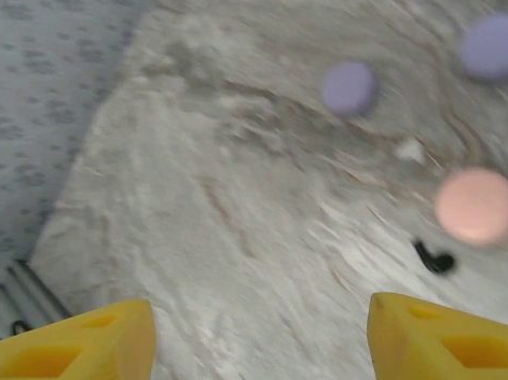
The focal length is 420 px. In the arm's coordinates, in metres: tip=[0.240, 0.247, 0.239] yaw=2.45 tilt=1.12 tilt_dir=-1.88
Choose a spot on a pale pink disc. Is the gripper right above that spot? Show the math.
Pale pink disc: pixel (478, 201)
Spot straight below the gripper: (493, 365)
Offset right in the picture ≈ 0.021 m, ignoring height (the point only appears left of the landing spot because of the viewpoint)
Offset up in the picture ≈ 0.090 m
Picture right, in the arm's axes = (cos(yaw), sin(yaw)) = (cos(2.45), sin(2.45)) = (-0.770, 0.638)
Picture up, in the arm's axes = (-sin(yaw), cos(yaw)) = (-0.638, -0.770)
Move = offset right × picture right + offset up × picture up = 0.021 × (-0.770, 0.638) + 0.090 × (-0.638, -0.770) = (-0.074, -0.056) m
Goal = tip + move = (0.240, 0.247) + (-0.074, -0.056) = (0.166, 0.191) m
Length of the move = √((-0.074)² + (-0.056)²) = 0.093 m
Lined up (within 0.02 m)? 0.093 ≥ 0.02, so no
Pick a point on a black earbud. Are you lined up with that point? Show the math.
Black earbud: pixel (440, 263)
Spot straight below the gripper: (493, 365)
Offset right in the picture ≈ -0.015 m
Offset up in the picture ≈ 0.062 m
Picture right, in the arm's axes = (cos(yaw), sin(yaw)) = (cos(2.45), sin(2.45)) = (-0.770, 0.638)
Picture up, in the arm's axes = (-sin(yaw), cos(yaw)) = (-0.638, -0.770)
Move = offset right × picture right + offset up × picture up = -0.015 × (-0.770, 0.638) + 0.062 × (-0.638, -0.770) = (-0.028, -0.057) m
Goal = tip + move = (0.240, 0.247) + (-0.028, -0.057) = (0.212, 0.190) m
Length of the move = √((-0.028)² + (-0.057)²) = 0.064 m
Lined up (within 0.02 m)? 0.064 ≥ 0.02, so no
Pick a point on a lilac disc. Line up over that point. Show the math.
Lilac disc: pixel (499, 45)
Spot straight below the gripper: (493, 365)
Offset right in the picture ≈ 0.063 m
Offset up in the picture ≈ 0.195 m
Picture right, in the arm's axes = (cos(yaw), sin(yaw)) = (cos(2.45), sin(2.45)) = (-0.770, 0.638)
Picture up, in the arm's axes = (-sin(yaw), cos(yaw)) = (-0.638, -0.770)
Move = offset right × picture right + offset up × picture up = 0.063 × (-0.770, 0.638) + 0.195 × (-0.638, -0.770) = (-0.173, -0.110) m
Goal = tip + move = (0.240, 0.247) + (-0.173, -0.110) = (0.067, 0.137) m
Length of the move = √((-0.173)² + (-0.110)²) = 0.205 m
Lined up before moving (within 0.02 m)? 0.205 ≥ 0.02, so no
